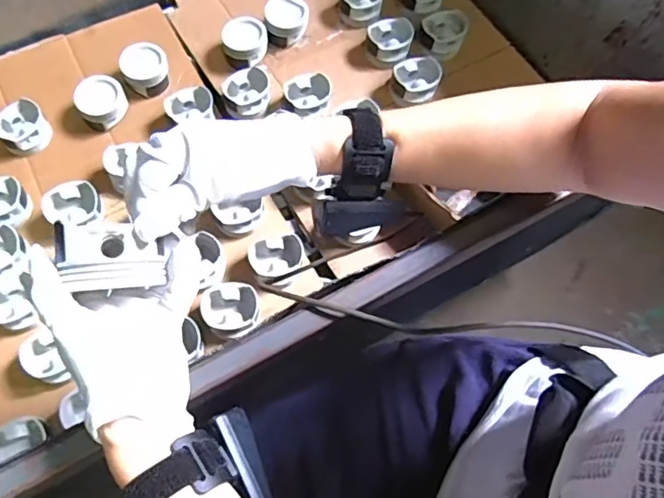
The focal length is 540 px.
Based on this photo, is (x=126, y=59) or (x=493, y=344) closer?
(x=493, y=344)

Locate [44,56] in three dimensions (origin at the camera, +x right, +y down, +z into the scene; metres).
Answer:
(-0.495, -0.332, 0.876)

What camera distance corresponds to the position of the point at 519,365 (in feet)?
1.563

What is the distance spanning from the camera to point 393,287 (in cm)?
43.4

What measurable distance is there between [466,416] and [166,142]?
0.325m

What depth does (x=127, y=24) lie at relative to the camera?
897 mm

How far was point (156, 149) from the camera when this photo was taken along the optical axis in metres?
0.369

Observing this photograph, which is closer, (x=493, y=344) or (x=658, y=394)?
(x=658, y=394)

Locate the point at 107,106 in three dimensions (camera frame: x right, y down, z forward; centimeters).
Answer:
(-34.8, -22.0, 80.2)

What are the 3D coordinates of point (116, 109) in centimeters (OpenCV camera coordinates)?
(-33.6, -21.6, 80.6)

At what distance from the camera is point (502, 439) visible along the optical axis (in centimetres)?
41.2

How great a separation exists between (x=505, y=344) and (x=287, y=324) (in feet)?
0.668

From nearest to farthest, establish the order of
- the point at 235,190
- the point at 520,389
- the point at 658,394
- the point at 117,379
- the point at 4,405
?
the point at 658,394, the point at 117,379, the point at 235,190, the point at 520,389, the point at 4,405

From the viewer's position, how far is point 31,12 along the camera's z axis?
2.778ft

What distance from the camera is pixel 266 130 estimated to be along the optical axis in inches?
15.79

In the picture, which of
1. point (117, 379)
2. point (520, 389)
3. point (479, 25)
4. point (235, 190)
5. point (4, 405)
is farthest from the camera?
point (479, 25)

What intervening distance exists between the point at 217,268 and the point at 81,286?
394 mm

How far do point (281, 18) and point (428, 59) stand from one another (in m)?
0.255

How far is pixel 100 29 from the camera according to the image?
88.9cm

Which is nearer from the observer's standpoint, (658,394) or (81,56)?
(658,394)

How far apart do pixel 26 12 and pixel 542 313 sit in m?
1.117

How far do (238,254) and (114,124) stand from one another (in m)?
0.305

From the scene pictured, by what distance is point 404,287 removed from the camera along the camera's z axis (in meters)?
0.438
